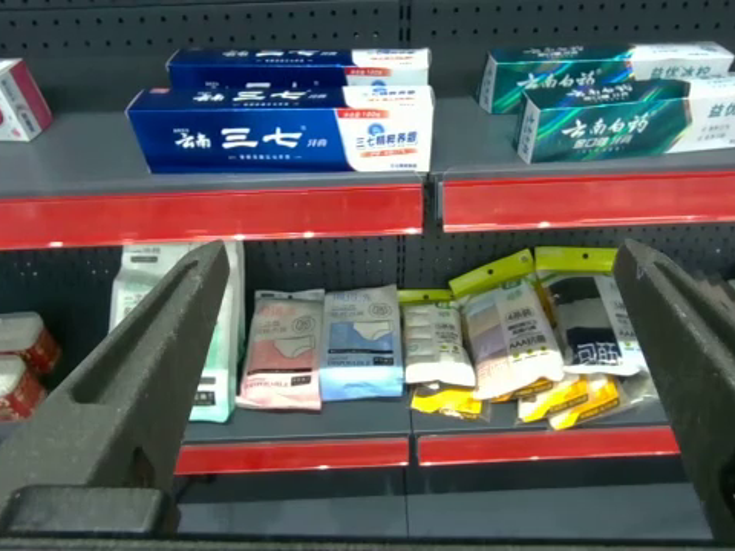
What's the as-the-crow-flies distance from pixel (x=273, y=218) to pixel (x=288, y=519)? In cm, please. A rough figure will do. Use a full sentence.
The segment joining pixel (x=273, y=218) and pixel (x=288, y=519) has a length of 79 centimeters.
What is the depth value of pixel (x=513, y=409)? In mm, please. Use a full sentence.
The distance from the camera to pixel (x=513, y=409) is 758 millimeters.
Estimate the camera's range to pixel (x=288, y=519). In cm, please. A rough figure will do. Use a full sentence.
From the lens, pixel (x=288, y=519) is about 98 centimeters away.
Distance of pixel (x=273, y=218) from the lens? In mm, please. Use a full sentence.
Pixel (x=273, y=218) sits 404 millimeters from the camera.
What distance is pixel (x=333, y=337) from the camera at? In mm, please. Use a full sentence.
The z-distance from the camera to pixel (x=333, y=337) is 781 millimeters.
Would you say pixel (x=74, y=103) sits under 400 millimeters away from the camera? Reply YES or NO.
NO.
